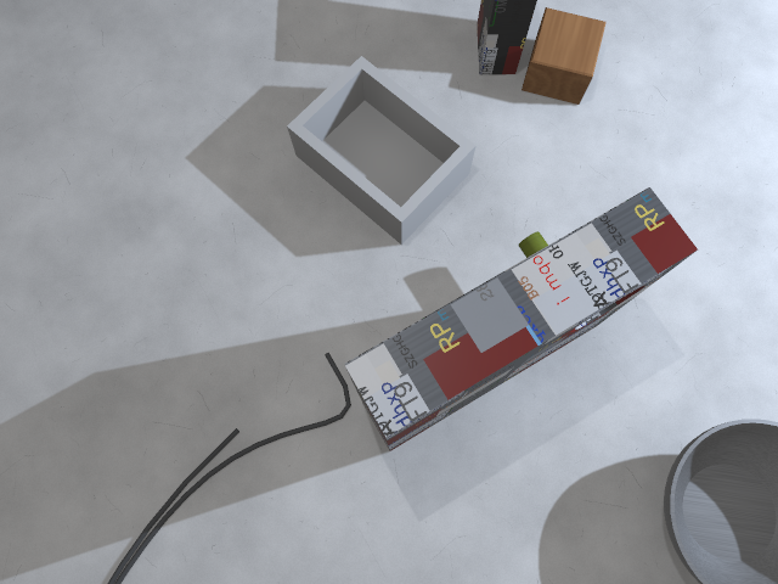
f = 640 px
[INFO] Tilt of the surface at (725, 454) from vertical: 45 deg
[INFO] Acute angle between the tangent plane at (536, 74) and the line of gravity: 0 deg
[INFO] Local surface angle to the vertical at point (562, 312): 90 deg
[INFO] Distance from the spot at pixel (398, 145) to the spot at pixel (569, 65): 126mm
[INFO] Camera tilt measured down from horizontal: 74 deg
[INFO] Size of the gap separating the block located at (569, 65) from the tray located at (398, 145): 75mm
